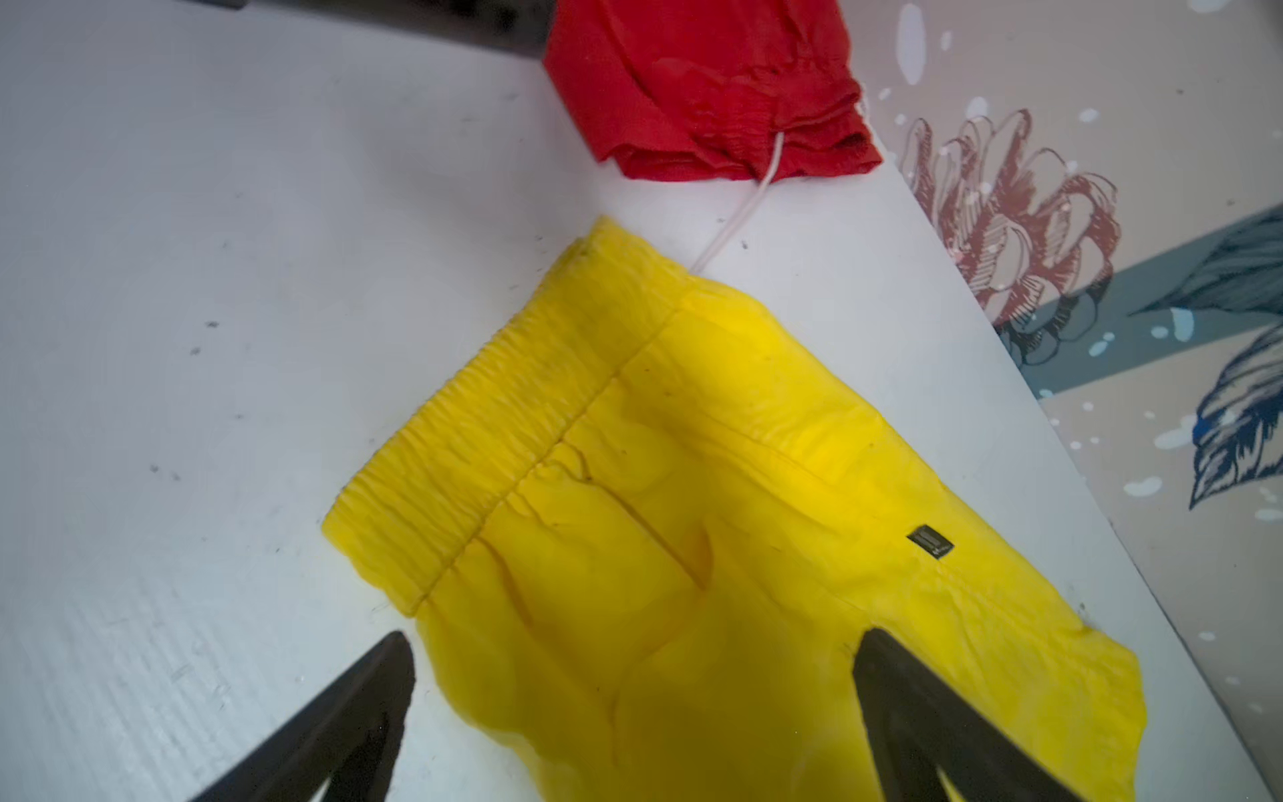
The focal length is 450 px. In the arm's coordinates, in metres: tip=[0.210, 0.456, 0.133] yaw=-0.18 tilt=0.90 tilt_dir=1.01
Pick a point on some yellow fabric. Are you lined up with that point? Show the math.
Yellow fabric: pixel (635, 516)
Spot straight below the gripper: (533, 614)
Gap right in the image ≈ 0.042 m
Gap up in the image ≈ 0.036 m
Image right, in the arm's axes = (cos(yaw), sin(yaw)) = (cos(-0.18), sin(-0.18)) = (0.984, -0.179)
Image up, in the arm's axes = (-sin(yaw), cos(yaw)) = (0.179, 0.984)
Move = gap right * image right + gap up * image up = 0.042 * (0.984, -0.179) + 0.036 * (0.179, 0.984) = (0.048, 0.028) m
New position = tip + move = (0.210, 0.456) + (0.048, 0.028) = (0.258, 0.484) m
Distance to move = sqrt(0.048^2 + 0.028^2) = 0.056 m
Lined up (within 0.02 m)? 0.056 >= 0.02, so no
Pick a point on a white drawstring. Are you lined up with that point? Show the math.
White drawstring: pixel (750, 204)
Spot straight below the gripper: (533, 614)
Gap right in the image ≈ 0.151 m
Gap up in the image ≈ 0.258 m
Image right, in the arm's axes = (cos(yaw), sin(yaw)) = (cos(-0.18), sin(-0.18)) = (0.984, -0.179)
Image up, in the arm's axes = (-sin(yaw), cos(yaw)) = (0.179, 0.984)
Move = gap right * image right + gap up * image up = 0.151 * (0.984, -0.179) + 0.258 * (0.179, 0.984) = (0.195, 0.227) m
New position = tip + move = (0.210, 0.456) + (0.195, 0.227) = (0.405, 0.683) m
Distance to move = sqrt(0.195^2 + 0.227^2) = 0.299 m
Lined up (within 0.02 m)? 0.299 >= 0.02, so no
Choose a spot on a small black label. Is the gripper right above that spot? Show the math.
Small black label: pixel (929, 539)
Spot straight below the gripper: (533, 614)
Gap right in the image ≈ 0.265 m
Gap up in the image ≈ 0.032 m
Image right, in the arm's axes = (cos(yaw), sin(yaw)) = (cos(-0.18), sin(-0.18)) = (0.984, -0.179)
Image up, in the arm's axes = (-sin(yaw), cos(yaw)) = (0.179, 0.984)
Move = gap right * image right + gap up * image up = 0.265 * (0.984, -0.179) + 0.032 * (0.179, 0.984) = (0.266, -0.016) m
New position = tip + move = (0.210, 0.456) + (0.266, -0.016) = (0.476, 0.440) m
Distance to move = sqrt(0.266^2 + (-0.016)^2) = 0.266 m
Lined up (within 0.02 m)? 0.266 >= 0.02, so no
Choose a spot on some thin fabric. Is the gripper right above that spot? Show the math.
Thin fabric: pixel (683, 81)
Spot straight below the gripper: (533, 614)
Gap right in the image ≈ 0.073 m
Gap up in the image ≈ 0.295 m
Image right, in the arm's axes = (cos(yaw), sin(yaw)) = (cos(-0.18), sin(-0.18)) = (0.984, -0.179)
Image up, in the arm's axes = (-sin(yaw), cos(yaw)) = (0.179, 0.984)
Move = gap right * image right + gap up * image up = 0.073 * (0.984, -0.179) + 0.295 * (0.179, 0.984) = (0.125, 0.277) m
New position = tip + move = (0.210, 0.456) + (0.125, 0.277) = (0.335, 0.733) m
Distance to move = sqrt(0.125^2 + 0.277^2) = 0.304 m
Lined up (within 0.02 m)? 0.304 >= 0.02, so no
